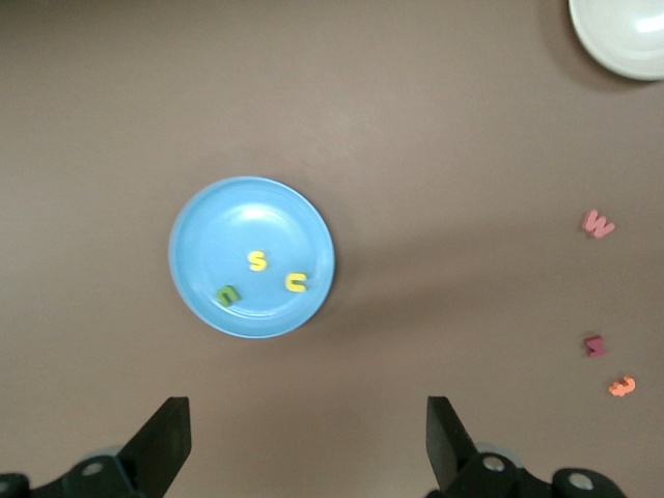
<question>Could you tell me the width of the blue plate at <247, 232>?</question>
<answer>7.8 in</answer>
<question>Give me the depth of the blue plate at <247, 232>.</question>
<answer>19.4 in</answer>
